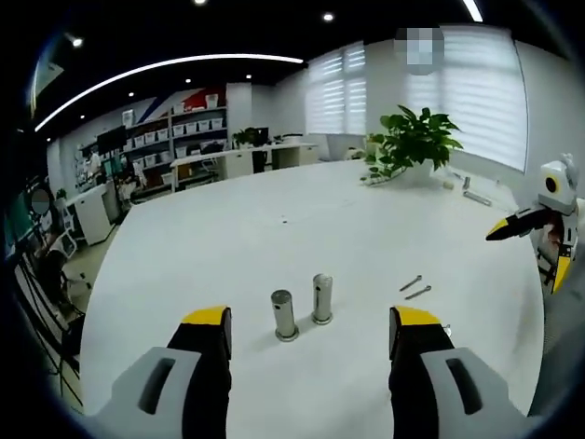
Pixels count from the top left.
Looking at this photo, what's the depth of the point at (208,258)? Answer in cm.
34cm from the camera.
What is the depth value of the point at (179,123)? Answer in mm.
It's 3911mm away.
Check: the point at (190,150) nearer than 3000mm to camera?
no
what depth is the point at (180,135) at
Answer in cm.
Around 398cm.
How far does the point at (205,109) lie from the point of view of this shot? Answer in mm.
Maybe 4029mm.
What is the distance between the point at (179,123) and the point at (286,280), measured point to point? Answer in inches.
Straight line: 206in.
